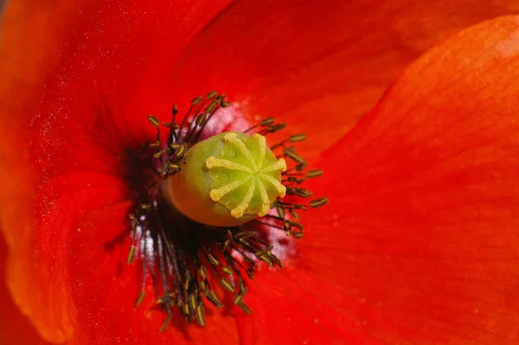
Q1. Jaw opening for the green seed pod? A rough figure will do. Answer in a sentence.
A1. Edge to edge, the green seed pod spans 8 mm.

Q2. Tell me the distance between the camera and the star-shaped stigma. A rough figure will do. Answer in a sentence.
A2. Relative to the camera, the star-shaped stigma sits at a depth of 99 mm.

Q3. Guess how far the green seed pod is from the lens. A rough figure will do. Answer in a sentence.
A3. The distance between the lens and the green seed pod is 99 mm.

